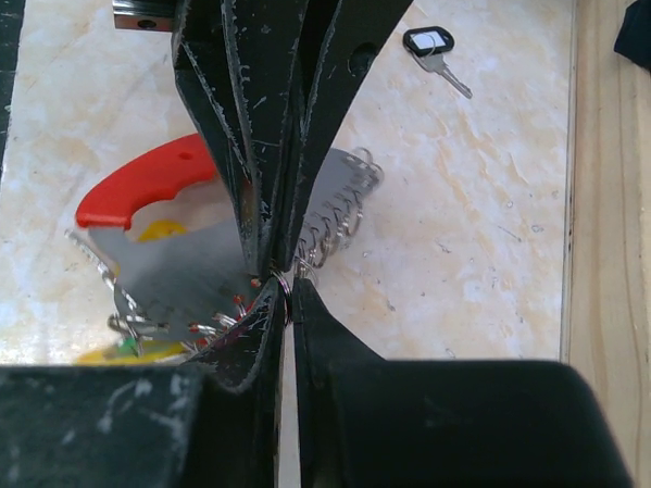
After a 90-degree counterclockwise rotation of the image, is the black-tagged key @ 432,39 positioned above or below the red grip?
[A] above
[B] below
A
Sweeping sideways from the photo's centre, which direction gets you to the edge without ever passing the red grip, left or right?
[A] left
[B] right
B
In a depth map coloured red for near and blue for far, would the red grip be bluer than the black-tagged key @ 432,39?
[A] yes
[B] no
B
To drag the black-tagged key @ 432,39 away from the centre of the photo, which way should it be pulled, right or left?
[A] right
[B] left
A
